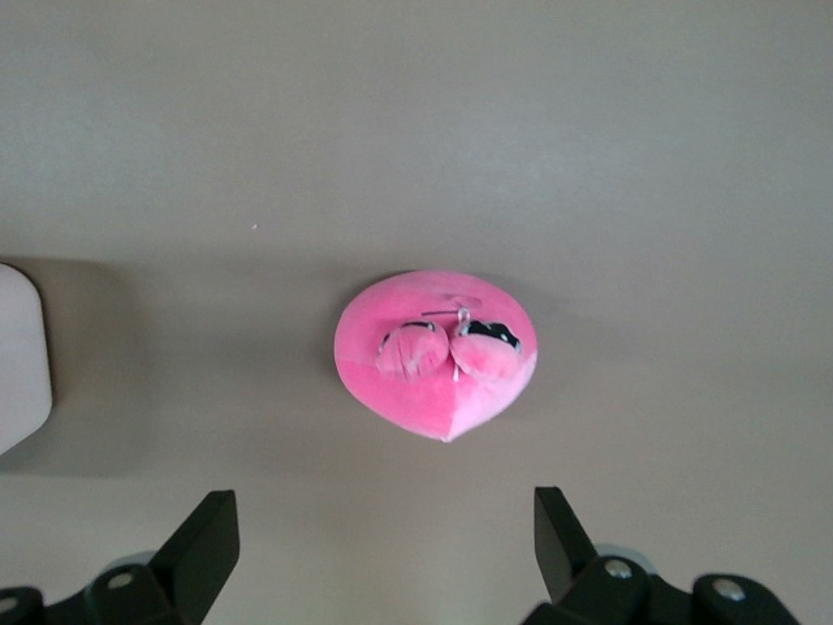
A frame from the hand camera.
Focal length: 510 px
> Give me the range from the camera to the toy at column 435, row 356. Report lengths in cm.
36.5 centimeters, roughly.
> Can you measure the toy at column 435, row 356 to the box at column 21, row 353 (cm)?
Just about 43.4 centimeters.
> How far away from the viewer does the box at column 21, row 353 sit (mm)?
That's 502 millimeters.
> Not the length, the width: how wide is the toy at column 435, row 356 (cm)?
Maybe 17.6 centimeters.
